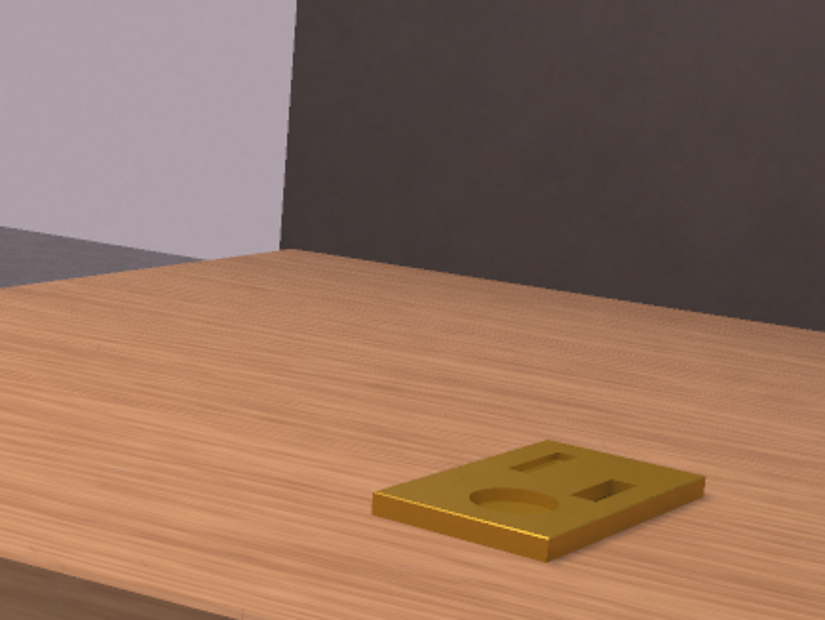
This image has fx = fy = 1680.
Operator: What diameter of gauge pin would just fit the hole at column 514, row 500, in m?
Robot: 0.04 metres
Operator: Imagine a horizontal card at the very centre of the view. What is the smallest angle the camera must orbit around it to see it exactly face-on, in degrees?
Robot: 81°
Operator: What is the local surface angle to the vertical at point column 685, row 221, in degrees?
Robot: 0°
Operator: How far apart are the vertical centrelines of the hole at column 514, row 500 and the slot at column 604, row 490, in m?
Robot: 0.05 metres
